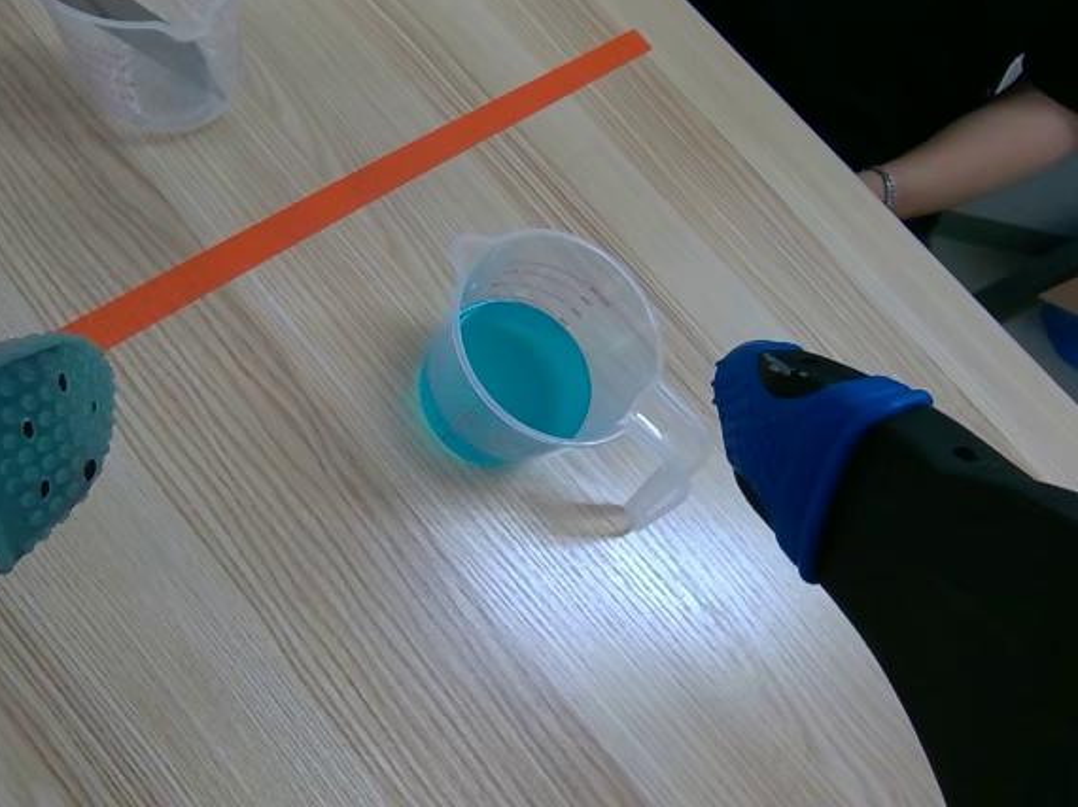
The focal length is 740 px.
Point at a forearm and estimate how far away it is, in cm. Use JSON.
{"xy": [1022, 135], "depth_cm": 67.5}
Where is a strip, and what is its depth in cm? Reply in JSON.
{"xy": [210, 269], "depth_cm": 35.7}
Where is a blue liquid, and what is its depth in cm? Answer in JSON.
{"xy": [530, 363], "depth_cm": 35.9}
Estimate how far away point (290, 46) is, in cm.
42.2
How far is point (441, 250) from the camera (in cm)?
39.9
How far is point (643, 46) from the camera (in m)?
0.508
